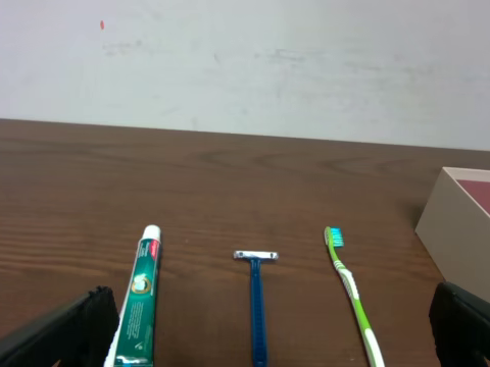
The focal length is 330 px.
[request] In a mirrored copy of this image, which would be further left, the blue razor at (255, 296) or the green toothbrush at (351, 291)?
[reply] The green toothbrush.
[request] With left and right reversed by mistake, which of the toothpaste tube at (139, 296) or the blue razor at (255, 296) would be picked as 'the one on the left'?
[reply] The blue razor.
[request] Sharing only one half of the picture, left or right, which half would mostly show the green toothbrush at (351, 291)?
[reply] Right.
